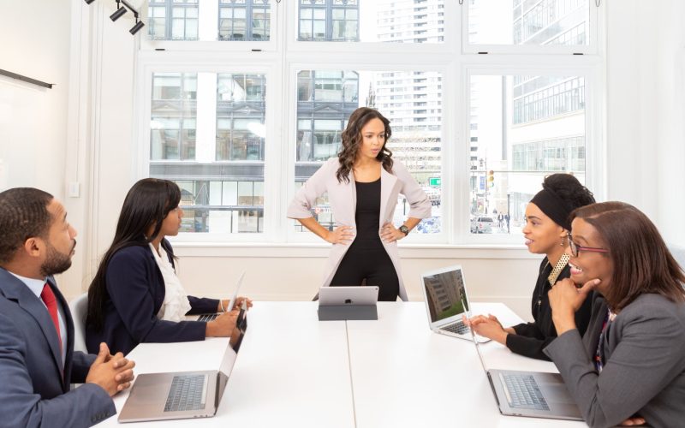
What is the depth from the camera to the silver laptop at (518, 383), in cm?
134.8
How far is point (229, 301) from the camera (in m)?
2.250
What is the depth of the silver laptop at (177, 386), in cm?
131.7
